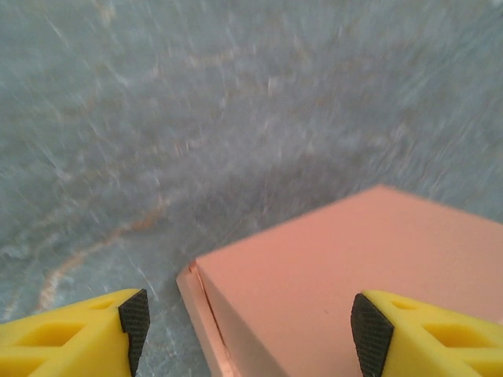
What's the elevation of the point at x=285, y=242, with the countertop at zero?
37 mm.
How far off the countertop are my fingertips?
104 mm.
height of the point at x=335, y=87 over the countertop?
0 mm.
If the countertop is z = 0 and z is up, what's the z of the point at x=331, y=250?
51 mm.
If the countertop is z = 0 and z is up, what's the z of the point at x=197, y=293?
15 mm.
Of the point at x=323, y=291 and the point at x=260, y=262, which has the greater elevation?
The point at x=323, y=291.
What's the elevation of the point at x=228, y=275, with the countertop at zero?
40 mm.
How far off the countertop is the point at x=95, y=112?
0 mm.
